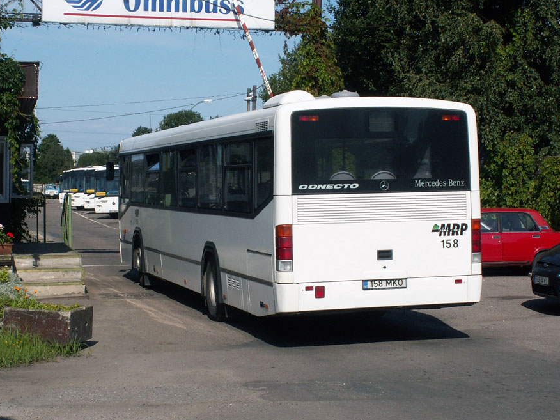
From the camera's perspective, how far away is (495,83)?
85.7 ft

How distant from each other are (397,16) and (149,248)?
16.9 meters

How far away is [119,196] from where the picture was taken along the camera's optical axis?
17593 millimetres

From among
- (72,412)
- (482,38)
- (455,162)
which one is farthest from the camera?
(482,38)

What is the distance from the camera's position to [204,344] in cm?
984

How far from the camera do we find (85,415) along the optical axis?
6427 mm

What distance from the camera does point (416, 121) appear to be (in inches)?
375

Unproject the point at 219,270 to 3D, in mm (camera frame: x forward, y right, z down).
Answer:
(11155, -853, 849)

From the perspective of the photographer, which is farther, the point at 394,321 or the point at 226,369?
the point at 394,321

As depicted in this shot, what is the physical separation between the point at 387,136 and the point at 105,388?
436cm

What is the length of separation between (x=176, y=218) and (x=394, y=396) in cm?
700

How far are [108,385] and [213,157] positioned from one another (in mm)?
4663

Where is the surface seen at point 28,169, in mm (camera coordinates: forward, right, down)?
(23162, -7327, -1172)

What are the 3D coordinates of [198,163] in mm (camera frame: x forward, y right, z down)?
(12049, -1241, -701)

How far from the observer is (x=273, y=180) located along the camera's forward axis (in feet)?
29.8

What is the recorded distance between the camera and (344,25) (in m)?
34.3

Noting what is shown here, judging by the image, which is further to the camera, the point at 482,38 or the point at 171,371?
the point at 482,38

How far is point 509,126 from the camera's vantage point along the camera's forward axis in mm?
26840

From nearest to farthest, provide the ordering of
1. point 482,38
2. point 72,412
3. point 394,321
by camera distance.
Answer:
point 72,412 < point 394,321 < point 482,38

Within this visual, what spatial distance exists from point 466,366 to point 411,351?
0.97 m

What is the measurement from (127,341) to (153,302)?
3635mm

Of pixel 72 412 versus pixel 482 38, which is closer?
pixel 72 412

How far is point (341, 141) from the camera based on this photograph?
920cm
